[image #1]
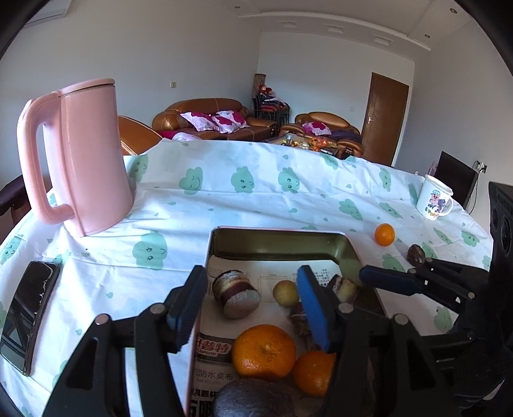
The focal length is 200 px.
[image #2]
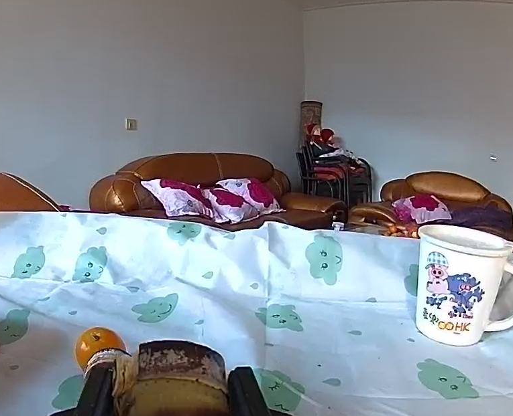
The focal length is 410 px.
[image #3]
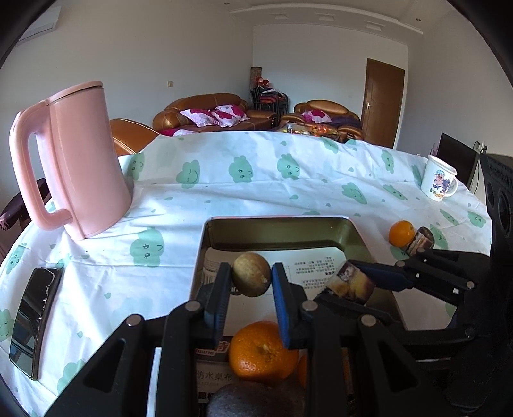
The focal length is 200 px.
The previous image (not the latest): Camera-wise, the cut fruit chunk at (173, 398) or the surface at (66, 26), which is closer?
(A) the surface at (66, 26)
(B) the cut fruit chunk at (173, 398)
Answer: (B) the cut fruit chunk at (173, 398)
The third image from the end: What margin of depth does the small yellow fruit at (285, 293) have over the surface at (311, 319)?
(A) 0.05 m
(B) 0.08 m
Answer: (B) 0.08 m
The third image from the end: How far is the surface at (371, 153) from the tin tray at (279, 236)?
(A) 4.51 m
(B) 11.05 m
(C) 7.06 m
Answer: (A) 4.51 m
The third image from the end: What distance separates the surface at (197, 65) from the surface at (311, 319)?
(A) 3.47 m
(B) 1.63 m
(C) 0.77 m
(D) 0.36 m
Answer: (A) 3.47 m
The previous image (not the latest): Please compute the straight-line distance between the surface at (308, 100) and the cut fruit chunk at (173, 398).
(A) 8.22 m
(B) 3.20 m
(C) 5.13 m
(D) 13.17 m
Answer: (C) 5.13 m
